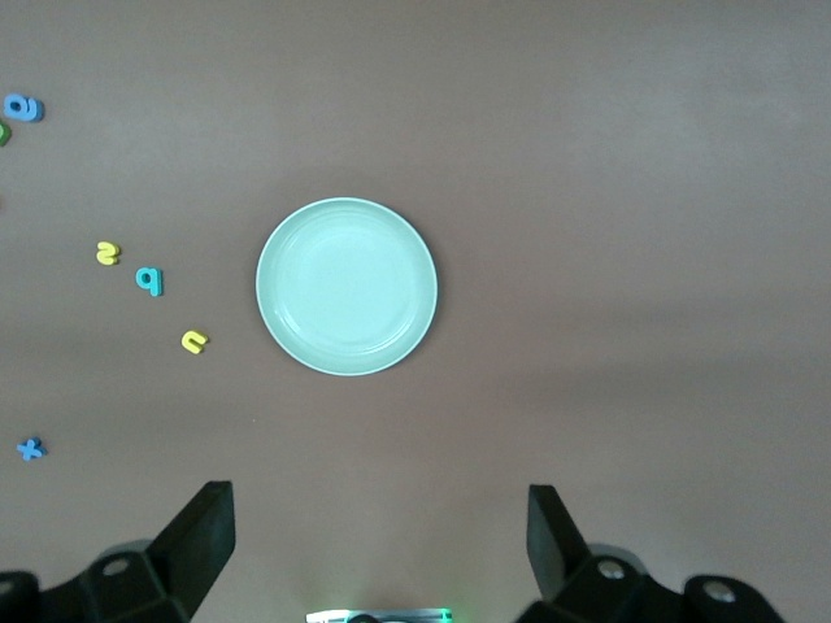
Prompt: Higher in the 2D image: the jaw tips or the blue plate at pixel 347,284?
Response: the blue plate at pixel 347,284

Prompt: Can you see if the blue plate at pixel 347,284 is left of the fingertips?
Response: yes

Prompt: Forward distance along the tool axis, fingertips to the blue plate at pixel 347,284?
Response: 41.5 cm

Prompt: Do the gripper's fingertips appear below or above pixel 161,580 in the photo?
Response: above

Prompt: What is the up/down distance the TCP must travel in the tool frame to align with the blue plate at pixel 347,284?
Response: 4.5 cm up

